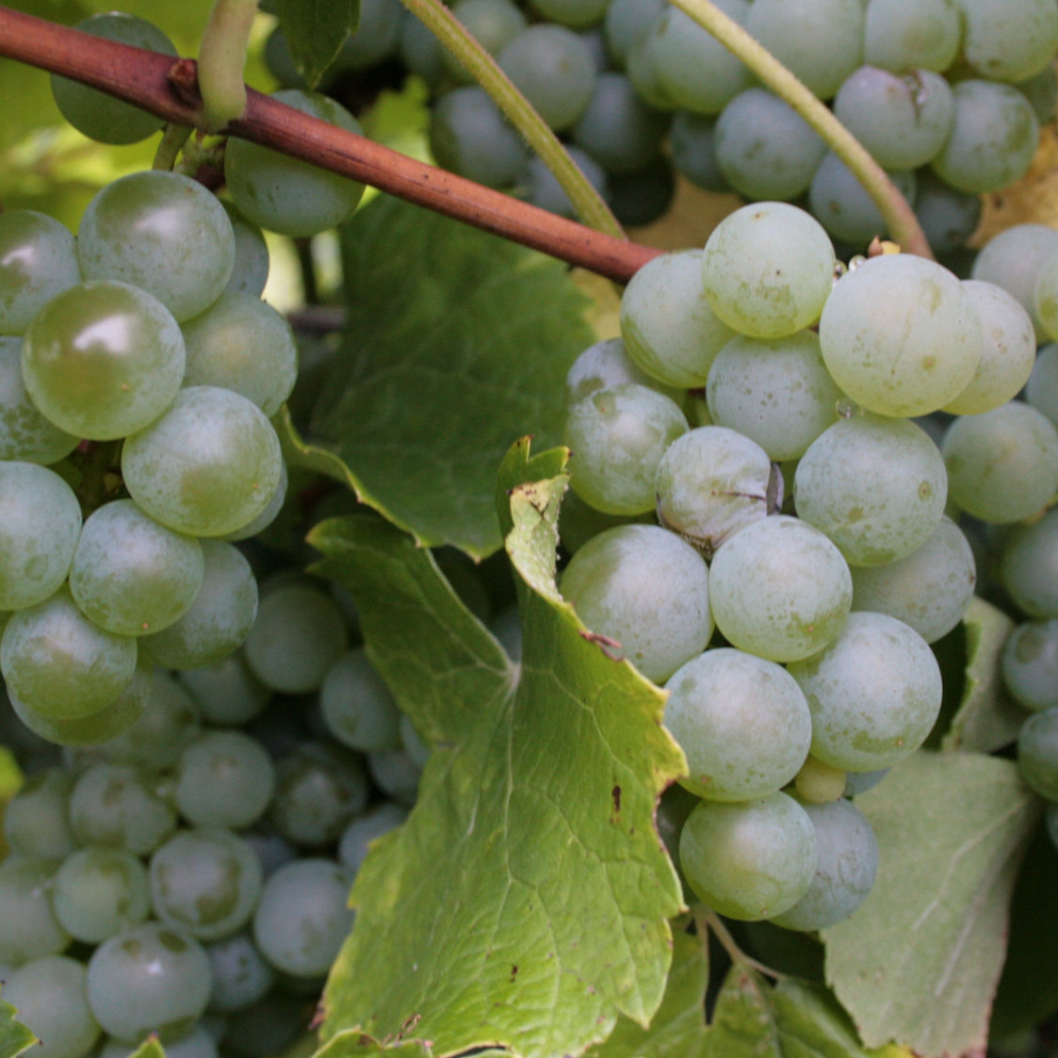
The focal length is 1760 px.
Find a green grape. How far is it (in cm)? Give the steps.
Location: (103, 361)
Edge pixels: (26, 381), (182, 339)
Size in the image = √((182 - 26)² + (381 - 339)²) = 162 px
Actual size ≈ 1.5 cm
Distance = focal length · actual size / size in the image = 1760 · 1.5 / 162 = 16.3 cm
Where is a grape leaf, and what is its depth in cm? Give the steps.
Location: (443, 367)
Edge pixels: (417, 538), (464, 227)
Size in the image = √((464 - 417)² + (538 - 227)²) = 315 px
Actual size ≈ 4.1 cm
Distance = focal length · actual size / size in the image = 1760 · 4.1 / 315 = 22.9 cm
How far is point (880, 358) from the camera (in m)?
0.170
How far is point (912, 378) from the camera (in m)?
0.169
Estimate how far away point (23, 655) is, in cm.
17.1
